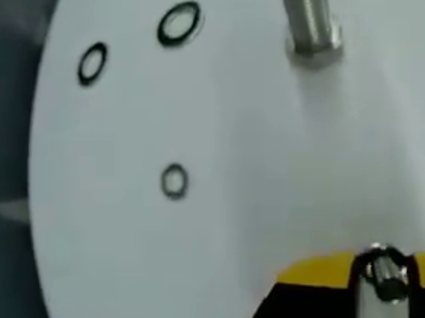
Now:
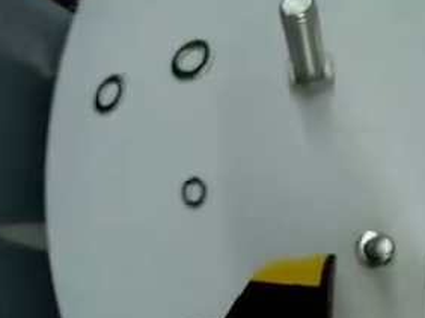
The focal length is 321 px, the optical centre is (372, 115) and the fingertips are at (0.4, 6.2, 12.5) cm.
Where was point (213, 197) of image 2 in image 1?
[196, 187]
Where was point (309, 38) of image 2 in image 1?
out of view
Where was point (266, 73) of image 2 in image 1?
[263, 40]
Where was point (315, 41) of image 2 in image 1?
[320, 3]
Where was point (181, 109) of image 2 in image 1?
[167, 79]
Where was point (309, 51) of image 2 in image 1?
[312, 15]
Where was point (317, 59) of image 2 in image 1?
[321, 25]
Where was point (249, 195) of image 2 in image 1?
[238, 184]
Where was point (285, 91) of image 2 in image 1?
[284, 62]
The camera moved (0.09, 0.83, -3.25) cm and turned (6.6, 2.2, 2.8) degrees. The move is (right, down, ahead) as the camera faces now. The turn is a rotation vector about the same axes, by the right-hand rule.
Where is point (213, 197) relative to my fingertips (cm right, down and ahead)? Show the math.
Same point in image 1: (196, 187)
Lens distortion: noticeable, but triangulation still works here
With the camera's turn undone = (196, 187) rotated by (-6.6, -2.2, -2.8) degrees = (178, 239)
Parallax in y = 239 - 197 = 42 px
Pixels from centre = 239 - 115 = 124 px
Depth = (focal length * move down - pixels from centre * move ahead) / parallax = (321 * 0.83 - 124 * (-3.25)) / 42 = (266.43 - (-403)) / 42 = 669.43 / 42 = 15.9 cm
Right of the camera ~ -8.8 cm
Down from the camera ~ 4.6 cm
From the fingertips = (right, down, depth) - fingertips = (-8.8, 4.6, 15.9) - (0.4, 6.2, 12.5) = (-9.2, -1.6, 3.4) cm
Is that point where the fingertips would close? no
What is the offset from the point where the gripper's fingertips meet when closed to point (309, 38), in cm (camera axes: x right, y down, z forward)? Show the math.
Same point in image 1: out of view, so can't triangulate
Depth ~ 16.2 cm
Right of the camera ~ -3.3 cm
Down from the camera ~ -4.0 cm
From the fingertips = (right, down, depth) - fingertips = (-3.3, -4.0, 16.2) - (0.4, 6.2, 12.5) = (-3.7, -10.2, 3.7) cm
Is that point where the fingertips would close? no
